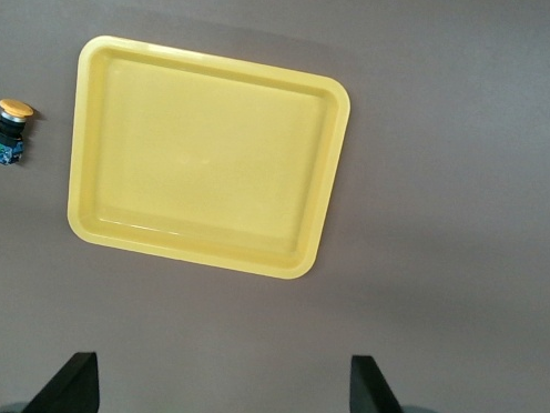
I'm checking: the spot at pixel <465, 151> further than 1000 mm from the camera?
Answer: No.
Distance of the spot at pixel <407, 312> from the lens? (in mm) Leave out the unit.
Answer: 623
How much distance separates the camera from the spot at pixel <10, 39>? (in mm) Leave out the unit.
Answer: 527
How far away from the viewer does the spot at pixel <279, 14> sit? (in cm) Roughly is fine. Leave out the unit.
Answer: 52
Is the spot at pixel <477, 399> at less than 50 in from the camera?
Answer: Yes.
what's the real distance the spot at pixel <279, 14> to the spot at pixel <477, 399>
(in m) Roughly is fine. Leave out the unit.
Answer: 0.62
